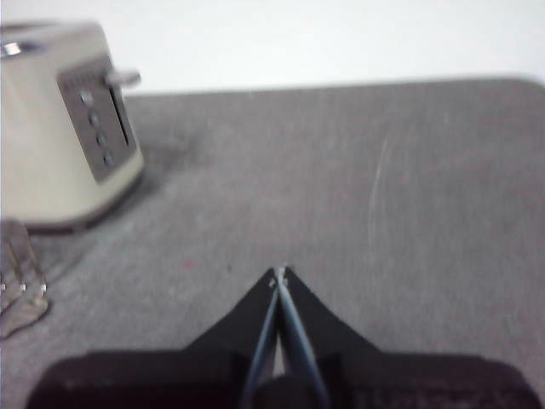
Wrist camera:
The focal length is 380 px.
Input: Sideways move to line up with the rack located at x=19, y=282, please. (in centimetres) Digits only. Use signs: + is right.
Output: -22.0
Input: Approach-axis distance from fingertips to the rack located at x=19, y=282, please. (in centimetres) Digits only.
Output: 17.6
